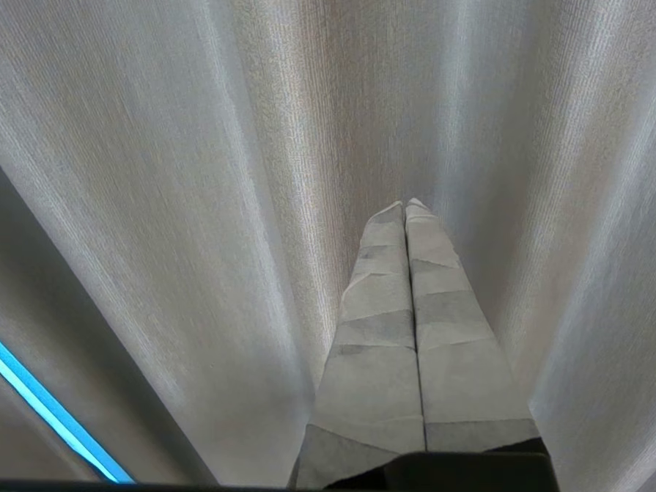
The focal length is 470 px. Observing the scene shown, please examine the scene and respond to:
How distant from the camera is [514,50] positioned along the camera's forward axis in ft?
0.451

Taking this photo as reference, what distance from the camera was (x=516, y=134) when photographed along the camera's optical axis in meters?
0.142

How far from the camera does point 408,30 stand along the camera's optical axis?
13.3 centimetres

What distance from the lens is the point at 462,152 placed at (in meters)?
0.149

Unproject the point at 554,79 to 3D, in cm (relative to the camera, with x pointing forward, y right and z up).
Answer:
(13.6, 6.8, 5.0)

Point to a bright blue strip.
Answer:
[3, 364]

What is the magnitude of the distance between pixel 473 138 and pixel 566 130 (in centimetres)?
2.8

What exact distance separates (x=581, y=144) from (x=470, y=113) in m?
0.035

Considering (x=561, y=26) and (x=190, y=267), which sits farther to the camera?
(x=190, y=267)

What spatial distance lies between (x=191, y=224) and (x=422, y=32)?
0.100 m

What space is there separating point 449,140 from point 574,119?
38 millimetres

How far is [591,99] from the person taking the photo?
0.134 metres

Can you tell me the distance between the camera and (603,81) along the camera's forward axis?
0.131 m

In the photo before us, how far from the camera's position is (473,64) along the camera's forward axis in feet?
0.461

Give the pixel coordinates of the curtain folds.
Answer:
[149, 158]

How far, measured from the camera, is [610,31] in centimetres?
12.6

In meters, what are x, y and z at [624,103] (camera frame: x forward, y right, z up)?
(0.132, 0.088, 0.042)
